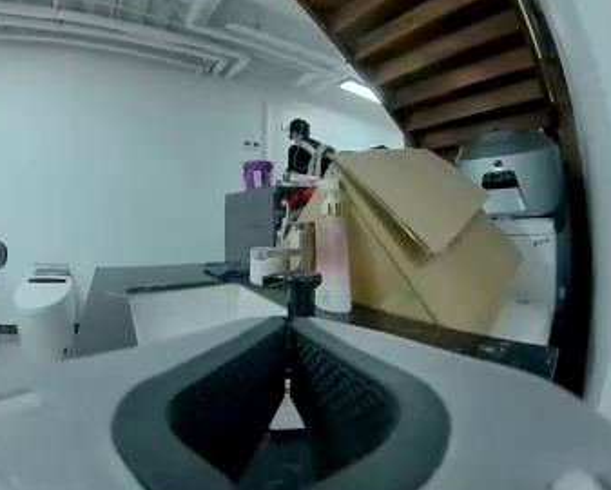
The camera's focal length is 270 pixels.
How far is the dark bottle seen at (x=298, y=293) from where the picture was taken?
About 0.22 metres.
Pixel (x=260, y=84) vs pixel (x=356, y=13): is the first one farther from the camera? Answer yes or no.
Yes.
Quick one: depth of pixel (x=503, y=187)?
About 1.09 metres.
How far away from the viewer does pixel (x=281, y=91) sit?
About 2.87 metres.
